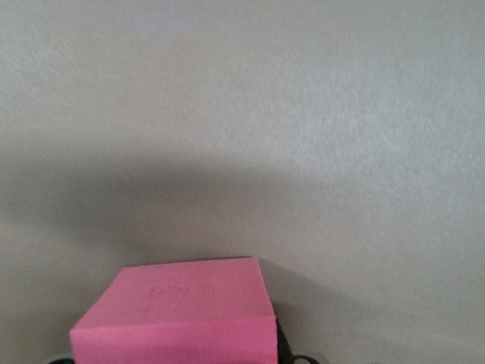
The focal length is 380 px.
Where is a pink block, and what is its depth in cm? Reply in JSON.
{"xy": [176, 345], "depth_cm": 10.5}
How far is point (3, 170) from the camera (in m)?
0.171
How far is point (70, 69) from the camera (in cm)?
16.4
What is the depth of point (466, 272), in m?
0.153
